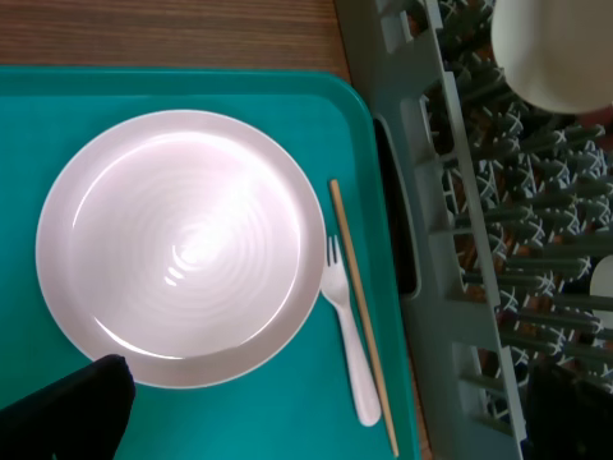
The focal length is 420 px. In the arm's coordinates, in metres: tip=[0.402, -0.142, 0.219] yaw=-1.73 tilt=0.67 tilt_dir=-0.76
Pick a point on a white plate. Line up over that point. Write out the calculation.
White plate: at (183, 237)
Spot straight below the gripper: (203, 299)
Error right in the image ≈ -0.015 m
Error up in the image ≈ 0.044 m
Image right, in the arm's axes = (cos(yaw), sin(yaw)) = (cos(-1.73), sin(-1.73)) = (-0.159, -0.987)
Image up, in the arm's axes = (-sin(yaw), cos(yaw)) = (0.987, -0.159)
Move = error right × image right + error up × image up = -0.015 × (-0.159, -0.987) + 0.044 × (0.987, -0.159) = (0.046, 0.008) m
Goal = tip + move = (0.402, -0.142) + (0.046, 0.008) = (0.448, -0.134) m
Length of the move = √(0.046² + 0.008²) = 0.047 m
Lined up to begin with (within 0.02 m)? 0.047 ≥ 0.02, so no
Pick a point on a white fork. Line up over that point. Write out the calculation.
White fork: at (333, 280)
Spot straight below the gripper: (203, 299)
Error right in the image ≈ 0.098 m
Error up in the image ≈ 0.014 m
Image right, in the arm's axes = (cos(yaw), sin(yaw)) = (cos(-1.73), sin(-1.73)) = (-0.159, -0.987)
Image up, in the arm's axes = (-sin(yaw), cos(yaw)) = (0.987, -0.159)
Move = error right × image right + error up × image up = 0.098 × (-0.159, -0.987) + 0.014 × (0.987, -0.159) = (-0.002, -0.099) m
Goal = tip + move = (0.402, -0.142) + (-0.002, -0.099) = (0.400, -0.241) m
Length of the move = √((-0.002)² + (-0.099)²) = 0.099 m
Lined up to begin with (within 0.02 m)? 0.099 ≥ 0.02, so no
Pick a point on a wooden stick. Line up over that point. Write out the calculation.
Wooden stick: at (333, 183)
Spot straight below the gripper: (203, 299)
Error right in the image ≈ 0.099 m
Error up in the image ≈ 0.092 m
Image right, in the arm's axes = (cos(yaw), sin(yaw)) = (cos(-1.73), sin(-1.73)) = (-0.159, -0.987)
Image up, in the arm's axes = (-sin(yaw), cos(yaw)) = (0.987, -0.159)
Move = error right × image right + error up × image up = 0.099 × (-0.159, -0.987) + 0.092 × (0.987, -0.159) = (0.075, -0.112) m
Goal = tip + move = (0.402, -0.142) + (0.075, -0.112) = (0.477, -0.254) m
Length of the move = √(0.075² + (-0.112)²) = 0.135 m
Lined up to begin with (within 0.02 m)? 0.135 ≥ 0.02, so no
